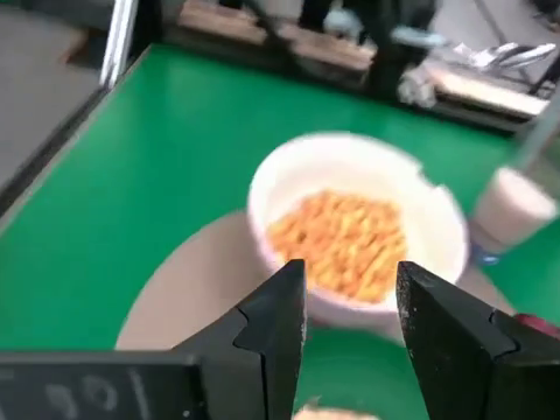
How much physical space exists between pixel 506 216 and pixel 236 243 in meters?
0.270

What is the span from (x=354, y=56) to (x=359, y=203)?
0.359m

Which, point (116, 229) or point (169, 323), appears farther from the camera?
point (116, 229)

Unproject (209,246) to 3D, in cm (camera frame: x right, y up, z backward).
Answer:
(-6.8, -3.6, -37.6)

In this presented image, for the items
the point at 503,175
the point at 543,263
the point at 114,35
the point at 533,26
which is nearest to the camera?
the point at 503,175

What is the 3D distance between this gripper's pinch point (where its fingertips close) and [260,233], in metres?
0.178

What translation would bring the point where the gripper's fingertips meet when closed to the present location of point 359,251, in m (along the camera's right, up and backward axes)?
(0.053, -0.019, -0.238)

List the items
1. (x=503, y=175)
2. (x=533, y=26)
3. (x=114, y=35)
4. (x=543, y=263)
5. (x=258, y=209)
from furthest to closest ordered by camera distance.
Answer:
(x=533, y=26) → (x=114, y=35) → (x=543, y=263) → (x=503, y=175) → (x=258, y=209)

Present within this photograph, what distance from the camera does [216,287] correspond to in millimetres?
348

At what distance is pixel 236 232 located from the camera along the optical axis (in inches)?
15.40

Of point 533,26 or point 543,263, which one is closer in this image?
point 543,263

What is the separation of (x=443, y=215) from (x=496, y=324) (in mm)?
291

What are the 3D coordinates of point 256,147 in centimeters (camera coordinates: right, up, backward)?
(-2.9, 7.9, -48.7)

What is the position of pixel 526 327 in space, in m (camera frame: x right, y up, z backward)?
(0.044, -0.021, -0.063)

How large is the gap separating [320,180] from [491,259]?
21.5 centimetres

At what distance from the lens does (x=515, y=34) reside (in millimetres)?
3378

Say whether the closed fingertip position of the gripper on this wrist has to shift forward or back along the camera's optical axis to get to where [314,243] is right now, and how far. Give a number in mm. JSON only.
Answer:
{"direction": "forward", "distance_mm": 241}

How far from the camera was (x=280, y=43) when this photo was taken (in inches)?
23.01

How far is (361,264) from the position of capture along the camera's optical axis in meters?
0.342

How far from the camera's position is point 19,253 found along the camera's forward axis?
0.346 metres

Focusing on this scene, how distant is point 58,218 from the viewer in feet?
1.234

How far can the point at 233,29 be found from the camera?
2.160ft

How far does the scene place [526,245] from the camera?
443 mm

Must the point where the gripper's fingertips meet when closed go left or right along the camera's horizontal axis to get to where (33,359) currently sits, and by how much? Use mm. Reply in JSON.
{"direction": "left", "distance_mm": 44}

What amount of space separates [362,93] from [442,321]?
0.573 m

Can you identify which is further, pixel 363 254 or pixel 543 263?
pixel 543 263

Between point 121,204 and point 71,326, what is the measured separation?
12.9cm
